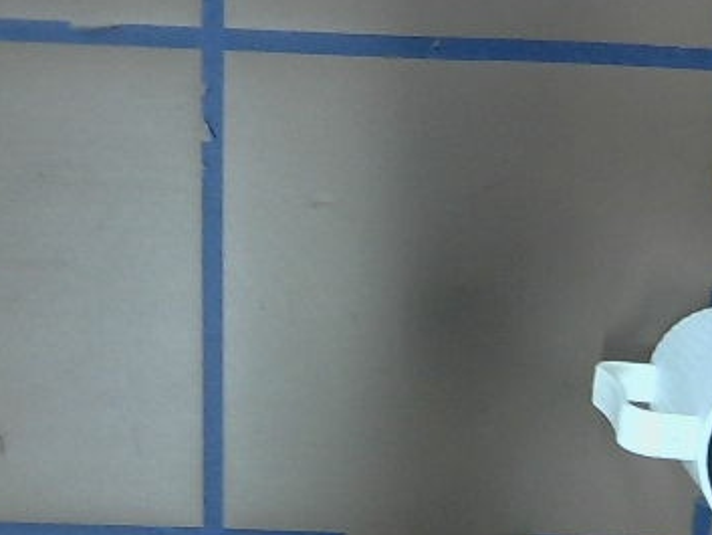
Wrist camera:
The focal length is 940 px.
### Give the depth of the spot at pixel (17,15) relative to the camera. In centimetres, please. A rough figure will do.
50 centimetres

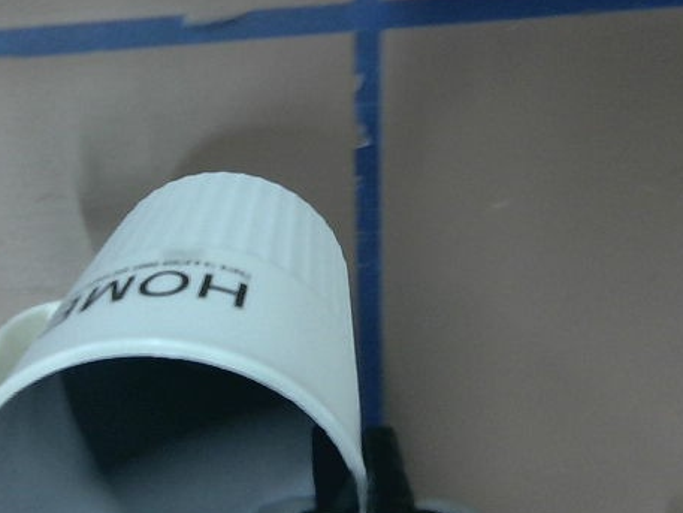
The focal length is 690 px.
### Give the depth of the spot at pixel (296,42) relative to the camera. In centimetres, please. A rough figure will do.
25 centimetres

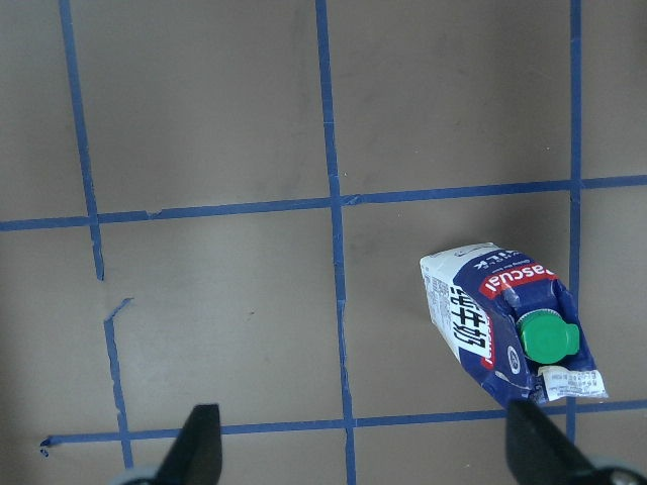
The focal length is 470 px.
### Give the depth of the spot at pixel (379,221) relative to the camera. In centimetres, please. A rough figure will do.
47 centimetres

